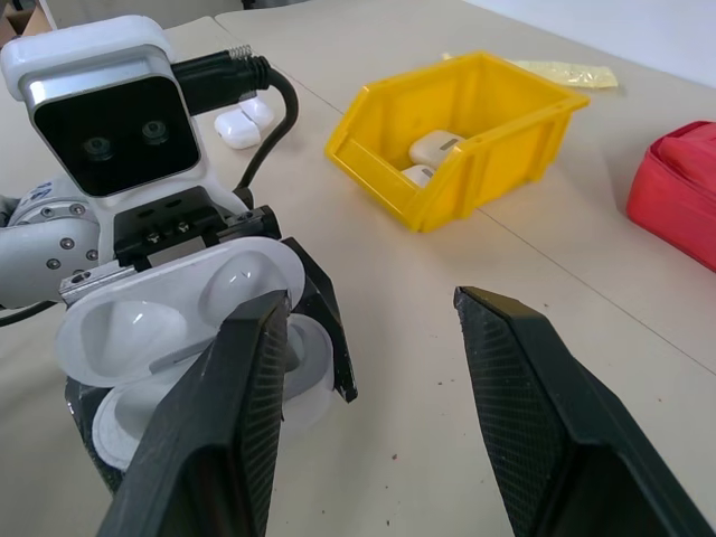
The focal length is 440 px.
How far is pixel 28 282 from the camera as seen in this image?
20.8cm

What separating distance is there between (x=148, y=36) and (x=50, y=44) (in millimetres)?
27

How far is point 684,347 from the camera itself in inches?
11.29

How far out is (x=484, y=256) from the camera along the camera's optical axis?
343mm

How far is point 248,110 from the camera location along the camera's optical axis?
1.443ft

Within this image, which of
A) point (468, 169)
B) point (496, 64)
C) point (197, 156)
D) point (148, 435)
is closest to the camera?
point (148, 435)

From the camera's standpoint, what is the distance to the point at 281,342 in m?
0.10

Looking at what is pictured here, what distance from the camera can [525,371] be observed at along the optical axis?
0.219ft

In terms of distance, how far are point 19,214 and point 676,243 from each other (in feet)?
1.45

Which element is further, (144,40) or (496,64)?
(496,64)

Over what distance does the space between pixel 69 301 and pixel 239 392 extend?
0.309 feet

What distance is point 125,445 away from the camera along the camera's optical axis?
0.10 m

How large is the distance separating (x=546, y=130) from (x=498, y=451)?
1.121 ft

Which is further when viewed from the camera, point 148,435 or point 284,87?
point 284,87

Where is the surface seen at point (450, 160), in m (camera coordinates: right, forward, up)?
(0.069, 0.310, 0.076)

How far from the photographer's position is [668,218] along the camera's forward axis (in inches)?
13.77

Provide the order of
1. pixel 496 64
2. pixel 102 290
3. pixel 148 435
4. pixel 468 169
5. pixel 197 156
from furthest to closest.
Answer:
pixel 496 64 > pixel 468 169 > pixel 197 156 > pixel 102 290 > pixel 148 435

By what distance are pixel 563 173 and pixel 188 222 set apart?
0.38 meters

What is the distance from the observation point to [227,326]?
89 mm

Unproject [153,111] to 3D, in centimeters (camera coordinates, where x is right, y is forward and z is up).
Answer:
(-6.2, 13.7, 4.9)

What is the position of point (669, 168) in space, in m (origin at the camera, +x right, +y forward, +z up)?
(0.253, 0.349, 0.080)

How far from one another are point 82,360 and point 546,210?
1.219 feet

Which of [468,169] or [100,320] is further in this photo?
[468,169]
